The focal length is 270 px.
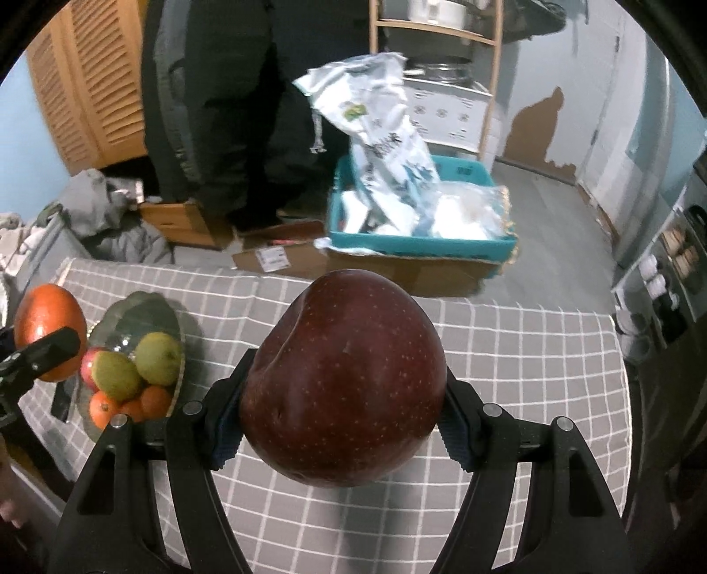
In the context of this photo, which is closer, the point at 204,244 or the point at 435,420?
the point at 435,420

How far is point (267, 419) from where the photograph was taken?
6.9 centimetres

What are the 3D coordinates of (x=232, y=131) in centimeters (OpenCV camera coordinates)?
(-20.6, -29.1, 42.4)

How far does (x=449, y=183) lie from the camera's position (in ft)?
1.418

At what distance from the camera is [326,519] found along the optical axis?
0.204m

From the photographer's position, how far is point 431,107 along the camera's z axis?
0.503 meters

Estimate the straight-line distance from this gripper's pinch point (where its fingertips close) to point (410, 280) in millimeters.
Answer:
423

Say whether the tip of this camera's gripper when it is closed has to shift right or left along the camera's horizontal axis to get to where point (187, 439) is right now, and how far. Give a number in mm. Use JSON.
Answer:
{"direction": "left", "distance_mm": 44}

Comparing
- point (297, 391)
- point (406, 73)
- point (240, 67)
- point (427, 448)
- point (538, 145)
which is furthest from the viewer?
point (538, 145)

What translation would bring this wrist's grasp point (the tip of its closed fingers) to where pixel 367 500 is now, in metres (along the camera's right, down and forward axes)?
(0.026, 0.188, 0.089)

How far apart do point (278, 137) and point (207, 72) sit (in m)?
0.225

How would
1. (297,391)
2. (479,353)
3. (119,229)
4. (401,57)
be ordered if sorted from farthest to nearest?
(119,229), (401,57), (479,353), (297,391)

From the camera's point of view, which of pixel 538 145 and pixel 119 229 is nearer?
pixel 119 229

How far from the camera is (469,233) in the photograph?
0.454m

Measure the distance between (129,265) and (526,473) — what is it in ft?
2.282

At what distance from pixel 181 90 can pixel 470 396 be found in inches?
23.99

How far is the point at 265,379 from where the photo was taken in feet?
0.243

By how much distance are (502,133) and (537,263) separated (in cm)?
81.6

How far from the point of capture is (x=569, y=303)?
0.735 metres

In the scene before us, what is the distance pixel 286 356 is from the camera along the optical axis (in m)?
0.072

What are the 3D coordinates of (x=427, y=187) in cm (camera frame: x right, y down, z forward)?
(16.8, -19.3, 49.2)

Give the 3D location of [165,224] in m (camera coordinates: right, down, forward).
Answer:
(-0.634, -0.223, 0.817)

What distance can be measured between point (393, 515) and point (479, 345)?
0.736 feet

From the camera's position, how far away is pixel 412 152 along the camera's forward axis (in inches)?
19.76

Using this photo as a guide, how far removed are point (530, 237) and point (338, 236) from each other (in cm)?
92.4

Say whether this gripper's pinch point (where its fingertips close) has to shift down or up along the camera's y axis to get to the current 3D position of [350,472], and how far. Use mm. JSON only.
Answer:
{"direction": "down", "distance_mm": 18}
